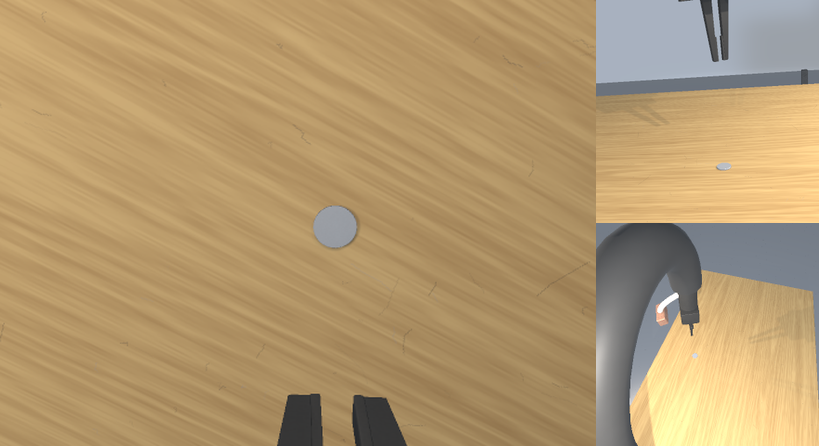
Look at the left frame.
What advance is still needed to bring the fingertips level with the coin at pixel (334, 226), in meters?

0.161 m.

